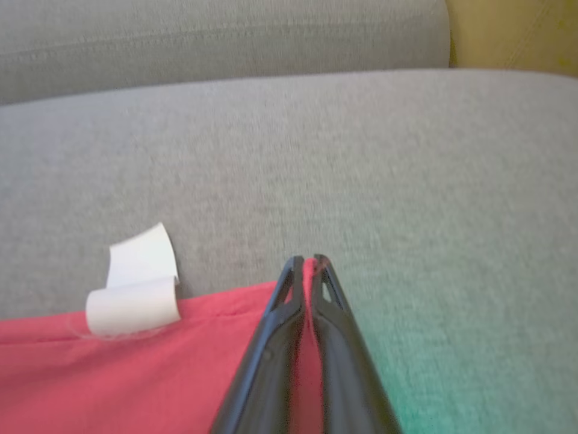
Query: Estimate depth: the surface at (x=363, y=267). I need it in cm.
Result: 12cm
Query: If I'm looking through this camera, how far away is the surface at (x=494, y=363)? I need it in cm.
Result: 10cm
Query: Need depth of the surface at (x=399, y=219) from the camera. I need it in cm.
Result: 14cm
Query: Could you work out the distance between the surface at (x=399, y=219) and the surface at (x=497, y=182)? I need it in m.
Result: 0.06m
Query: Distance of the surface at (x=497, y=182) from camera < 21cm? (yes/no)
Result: Yes
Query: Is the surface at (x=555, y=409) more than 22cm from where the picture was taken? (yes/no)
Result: No
